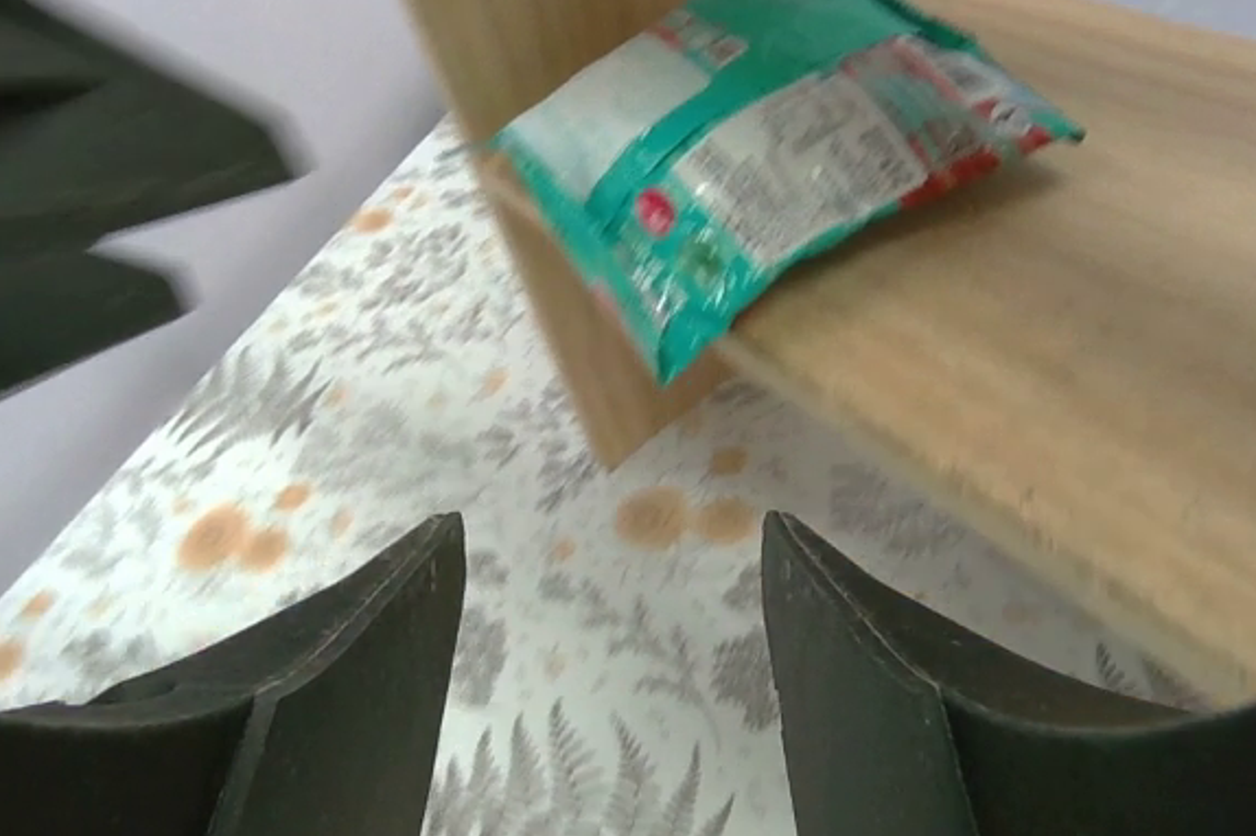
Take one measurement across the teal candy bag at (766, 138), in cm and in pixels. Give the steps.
Real size ≈ 14.4 cm
Edge pixels: (569, 255), (953, 28)
Size in pixels = √((953 − 569)² + (255 − 28)²) = 446 px
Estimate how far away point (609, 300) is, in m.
0.255
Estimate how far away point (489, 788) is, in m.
0.401
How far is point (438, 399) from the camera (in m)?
0.567
